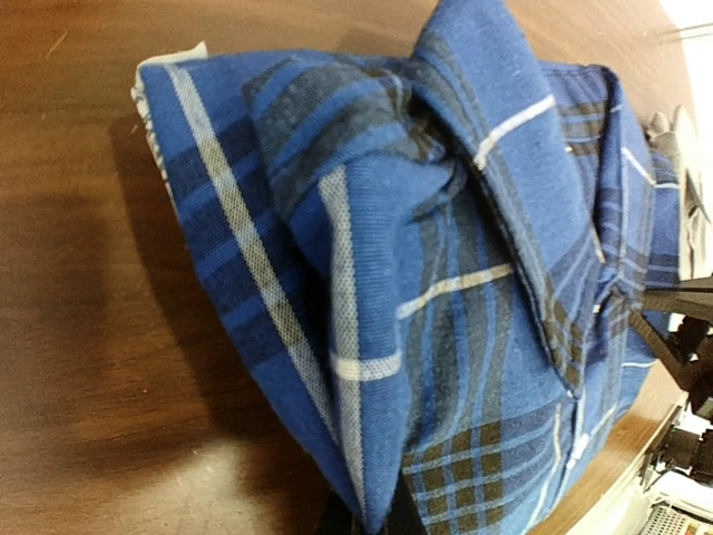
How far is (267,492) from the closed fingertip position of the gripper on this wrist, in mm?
49

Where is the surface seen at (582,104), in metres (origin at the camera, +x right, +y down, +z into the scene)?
(0.098, -0.079, 0.138)

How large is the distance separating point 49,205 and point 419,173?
0.312 ft

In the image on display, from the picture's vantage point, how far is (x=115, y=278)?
0.284ft

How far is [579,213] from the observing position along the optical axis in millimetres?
107

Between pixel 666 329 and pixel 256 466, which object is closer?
pixel 256 466

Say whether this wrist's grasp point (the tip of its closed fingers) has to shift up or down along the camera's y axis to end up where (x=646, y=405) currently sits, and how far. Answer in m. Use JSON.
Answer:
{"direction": "down", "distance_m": 0.102}

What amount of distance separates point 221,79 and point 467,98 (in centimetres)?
5.5

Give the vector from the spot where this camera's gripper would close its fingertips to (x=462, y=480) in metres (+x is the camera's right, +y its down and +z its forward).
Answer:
(0.029, 0.009, 0.008)

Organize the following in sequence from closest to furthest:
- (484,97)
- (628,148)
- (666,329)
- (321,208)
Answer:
1. (321,208)
2. (484,97)
3. (628,148)
4. (666,329)

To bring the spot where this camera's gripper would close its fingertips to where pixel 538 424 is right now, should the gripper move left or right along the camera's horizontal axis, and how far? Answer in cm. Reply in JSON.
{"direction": "right", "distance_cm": 5.5}

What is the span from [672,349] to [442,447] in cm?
20.1

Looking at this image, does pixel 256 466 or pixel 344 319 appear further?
pixel 256 466

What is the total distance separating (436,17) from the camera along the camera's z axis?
7.4cm

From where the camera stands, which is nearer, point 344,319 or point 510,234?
point 344,319

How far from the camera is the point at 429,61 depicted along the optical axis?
0.07 m

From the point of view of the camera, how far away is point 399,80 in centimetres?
7.1

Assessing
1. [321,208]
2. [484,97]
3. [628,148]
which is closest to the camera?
[321,208]

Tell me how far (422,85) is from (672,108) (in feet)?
1.68

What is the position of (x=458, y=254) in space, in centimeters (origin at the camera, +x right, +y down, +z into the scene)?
(2.2, -0.6, 8.8)

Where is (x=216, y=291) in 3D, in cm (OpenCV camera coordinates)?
(-3.0, 0.3, 7.1)

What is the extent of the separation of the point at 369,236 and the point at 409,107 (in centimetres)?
3.4

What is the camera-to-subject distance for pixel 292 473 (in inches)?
4.73

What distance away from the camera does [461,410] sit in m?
0.09

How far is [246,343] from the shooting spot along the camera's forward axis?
0.07m

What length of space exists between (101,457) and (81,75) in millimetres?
112

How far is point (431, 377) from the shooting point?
8.8 centimetres
